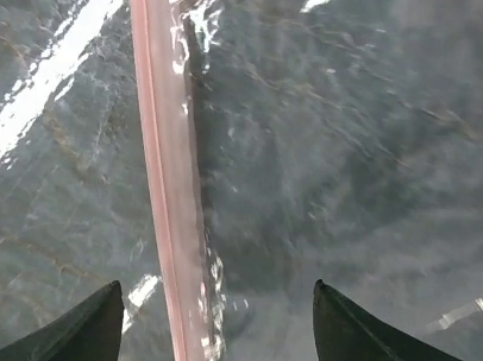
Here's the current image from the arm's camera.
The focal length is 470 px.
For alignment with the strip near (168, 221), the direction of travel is left.
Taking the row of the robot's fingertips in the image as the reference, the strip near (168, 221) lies above it.
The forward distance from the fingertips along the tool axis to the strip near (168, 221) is 1.4 in.
